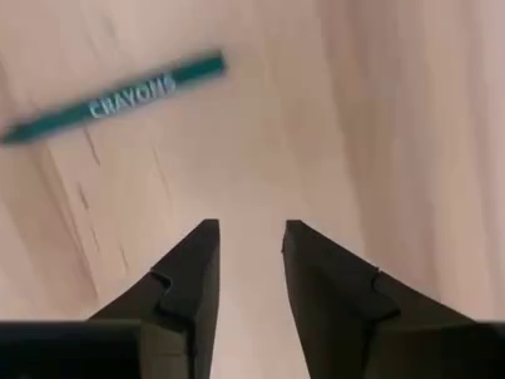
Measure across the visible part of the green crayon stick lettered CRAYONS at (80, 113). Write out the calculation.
True size ≈ 8.4 cm
Endpoints: (1, 143), (223, 61)
Size in the image = √((223 − 1)² + (143 − 61)²) = 237 px
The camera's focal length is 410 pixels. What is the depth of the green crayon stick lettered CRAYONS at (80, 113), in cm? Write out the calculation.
Depth = focal length × true size / size in the image = 410 × 8.4 / 237 = 14.5 cm
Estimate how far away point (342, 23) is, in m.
0.133
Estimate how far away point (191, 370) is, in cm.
6.1
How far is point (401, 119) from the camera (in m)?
0.141
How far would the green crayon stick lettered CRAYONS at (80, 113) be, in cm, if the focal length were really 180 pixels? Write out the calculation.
Depth = focal length × true size / size in the image = 180 × 8.4 / 237 = 6.4 cm
